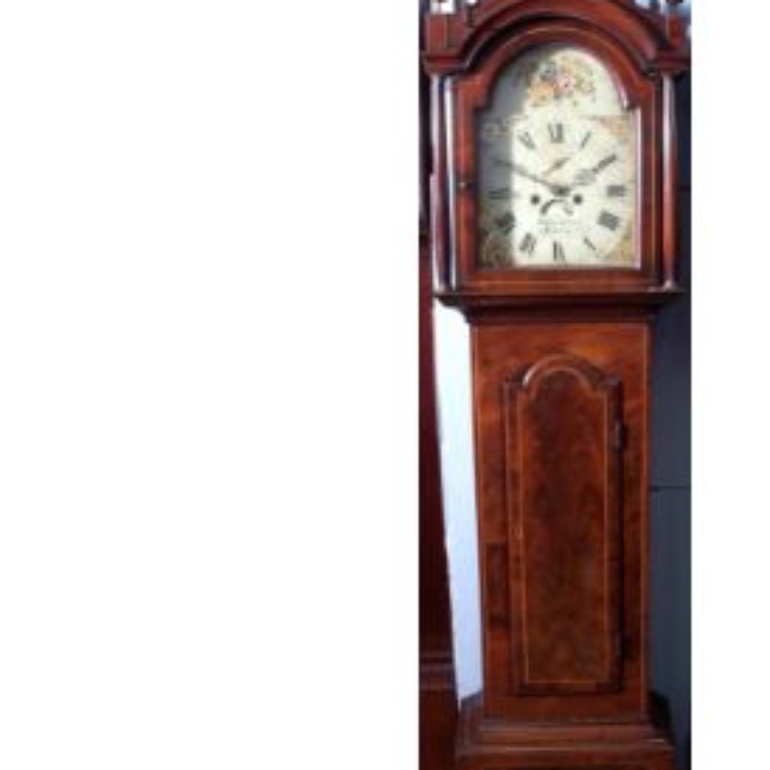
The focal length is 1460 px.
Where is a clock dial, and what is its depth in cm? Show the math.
Location: (557, 167)
Edges: (555, 46), (560, 268)
Span in the image = √((560 − 555)² + (268 − 46)²) = 222 px
Real span ≈ 43.5 cm
Distance from the camera = focal length × real span ÷ span in the image = 1460 × 43.5 ÷ 222 = 286.1 cm
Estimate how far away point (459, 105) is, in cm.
284.0
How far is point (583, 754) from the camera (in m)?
3.015
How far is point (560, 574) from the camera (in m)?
2.972
